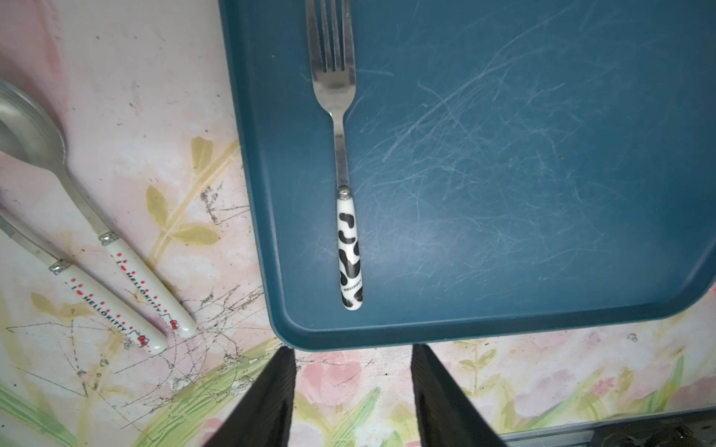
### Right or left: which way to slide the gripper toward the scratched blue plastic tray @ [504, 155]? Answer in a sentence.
Relative to the end effector, the scratched blue plastic tray @ [504, 155] falls on the right.

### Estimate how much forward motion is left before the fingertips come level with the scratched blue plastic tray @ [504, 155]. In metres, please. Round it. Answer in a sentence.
To be level with the scratched blue plastic tray @ [504, 155], the gripper must still advance 0.10 m.

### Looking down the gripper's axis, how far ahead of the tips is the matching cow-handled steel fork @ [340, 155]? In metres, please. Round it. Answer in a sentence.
Moving straight along its axis, the tool tip reaches the level of the matching cow-handled steel fork @ [340, 155] after 0.08 m.

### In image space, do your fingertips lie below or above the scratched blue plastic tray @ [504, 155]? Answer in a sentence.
In the frame, the fingertips are below the scratched blue plastic tray @ [504, 155].

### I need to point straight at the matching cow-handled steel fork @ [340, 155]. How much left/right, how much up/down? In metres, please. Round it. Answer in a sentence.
For the TCP to aim directly at the matching cow-handled steel fork @ [340, 155], the required in-plane correction is 0.01 m left and 0.05 m up.

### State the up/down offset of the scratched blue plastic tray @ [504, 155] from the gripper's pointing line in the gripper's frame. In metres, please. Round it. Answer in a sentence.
From the hand camera's perspective, the scratched blue plastic tray @ [504, 155] is offset from the gripper centerline by 0.05 m up.

